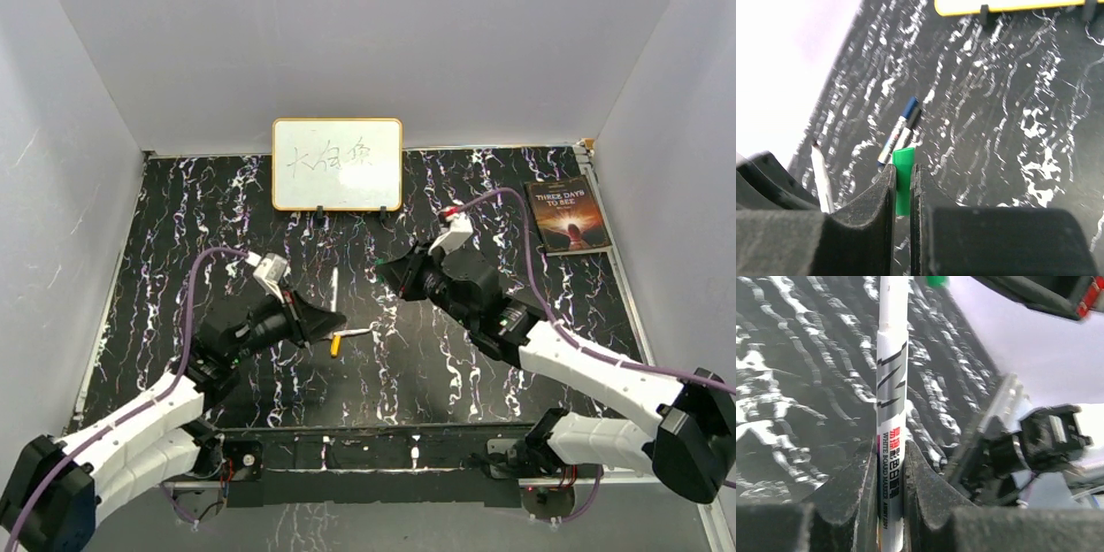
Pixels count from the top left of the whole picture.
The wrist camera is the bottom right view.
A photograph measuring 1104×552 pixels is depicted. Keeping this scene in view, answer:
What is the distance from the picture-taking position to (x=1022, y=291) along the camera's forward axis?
0.169m

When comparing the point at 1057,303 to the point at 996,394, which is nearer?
the point at 1057,303

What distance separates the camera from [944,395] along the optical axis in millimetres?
528

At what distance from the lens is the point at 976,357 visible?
67.1 cm

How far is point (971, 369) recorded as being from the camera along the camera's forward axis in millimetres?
636

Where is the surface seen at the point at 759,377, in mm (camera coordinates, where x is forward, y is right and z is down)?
(295, -148, -33)

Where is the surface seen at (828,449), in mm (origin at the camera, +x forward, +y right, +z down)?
(324, -92, 35)

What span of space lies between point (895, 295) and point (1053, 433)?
0.415m

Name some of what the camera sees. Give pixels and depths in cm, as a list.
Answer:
- whitish pen (893, 359): 10.2 cm

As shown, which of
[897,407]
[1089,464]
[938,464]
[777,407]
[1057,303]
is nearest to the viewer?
[897,407]

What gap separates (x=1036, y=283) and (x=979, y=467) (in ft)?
1.240

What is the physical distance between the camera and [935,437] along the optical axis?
0.468 metres

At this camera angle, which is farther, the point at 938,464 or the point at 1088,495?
the point at 1088,495

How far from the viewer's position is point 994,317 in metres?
0.717

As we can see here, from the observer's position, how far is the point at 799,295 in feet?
1.212

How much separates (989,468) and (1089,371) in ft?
1.129

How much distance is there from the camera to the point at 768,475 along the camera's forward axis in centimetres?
27.0

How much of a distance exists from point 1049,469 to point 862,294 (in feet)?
1.185
